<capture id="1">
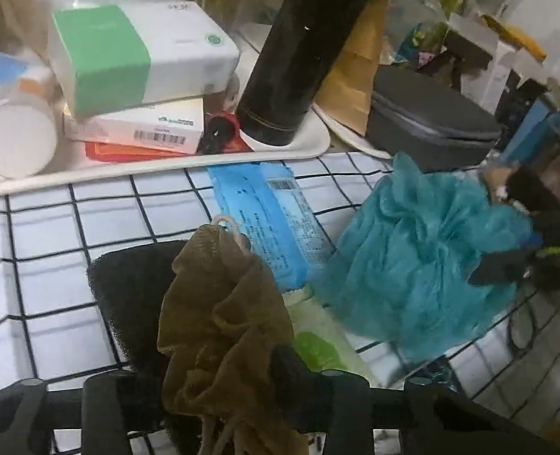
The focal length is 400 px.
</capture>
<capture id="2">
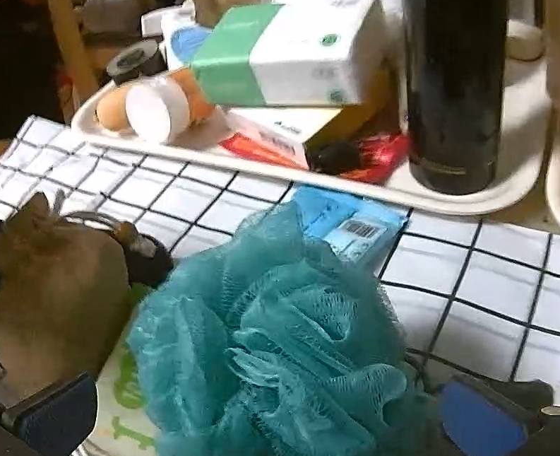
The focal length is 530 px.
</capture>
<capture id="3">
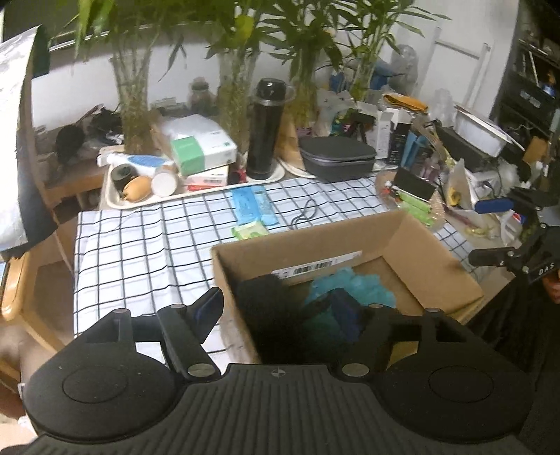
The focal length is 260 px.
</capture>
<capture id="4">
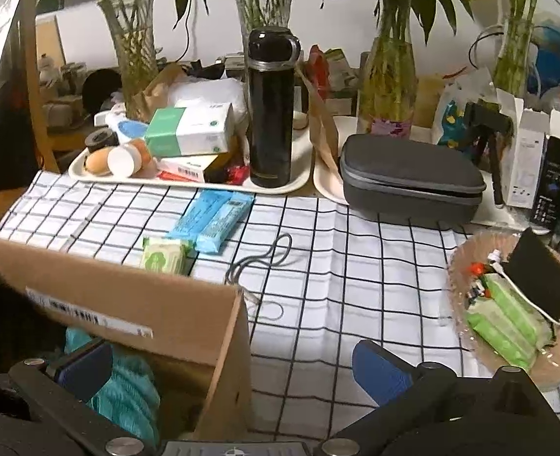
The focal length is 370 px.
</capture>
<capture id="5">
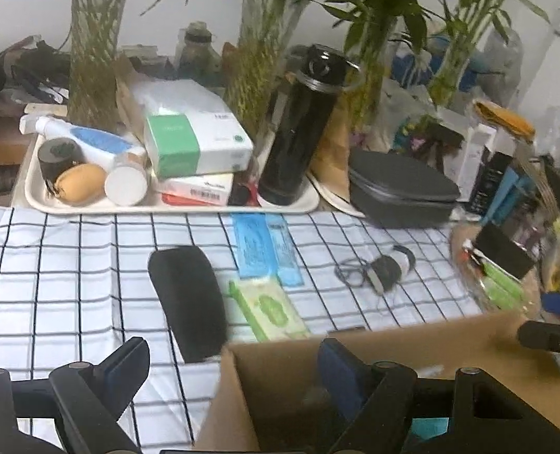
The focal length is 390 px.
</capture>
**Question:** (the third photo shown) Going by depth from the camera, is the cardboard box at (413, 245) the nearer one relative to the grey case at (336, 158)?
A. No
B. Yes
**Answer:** B.

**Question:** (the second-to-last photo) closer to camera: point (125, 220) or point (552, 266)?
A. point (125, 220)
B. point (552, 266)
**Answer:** B.

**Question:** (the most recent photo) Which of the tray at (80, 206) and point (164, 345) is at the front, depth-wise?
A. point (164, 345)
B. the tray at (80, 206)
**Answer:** A.

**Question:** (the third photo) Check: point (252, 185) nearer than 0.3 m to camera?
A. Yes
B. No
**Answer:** B.

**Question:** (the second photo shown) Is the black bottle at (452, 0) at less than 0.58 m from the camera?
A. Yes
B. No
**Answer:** A.

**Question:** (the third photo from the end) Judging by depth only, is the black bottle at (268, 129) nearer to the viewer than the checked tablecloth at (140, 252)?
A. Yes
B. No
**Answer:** B.

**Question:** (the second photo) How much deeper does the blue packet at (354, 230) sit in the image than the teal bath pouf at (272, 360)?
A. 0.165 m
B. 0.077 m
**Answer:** A.

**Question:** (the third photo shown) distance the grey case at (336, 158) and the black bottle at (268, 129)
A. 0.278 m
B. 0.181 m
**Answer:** B.

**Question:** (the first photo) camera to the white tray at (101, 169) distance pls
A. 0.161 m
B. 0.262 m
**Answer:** B.

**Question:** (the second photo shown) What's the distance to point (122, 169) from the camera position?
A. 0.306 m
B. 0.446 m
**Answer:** B.

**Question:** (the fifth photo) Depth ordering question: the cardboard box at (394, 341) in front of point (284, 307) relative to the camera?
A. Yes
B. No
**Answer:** A.

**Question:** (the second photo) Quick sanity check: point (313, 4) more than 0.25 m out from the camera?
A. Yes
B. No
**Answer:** A.

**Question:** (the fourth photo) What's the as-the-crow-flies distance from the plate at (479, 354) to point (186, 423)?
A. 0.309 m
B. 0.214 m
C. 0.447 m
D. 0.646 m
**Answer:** A.

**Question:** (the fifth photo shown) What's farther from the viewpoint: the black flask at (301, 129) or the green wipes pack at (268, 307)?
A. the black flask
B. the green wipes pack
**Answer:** A.

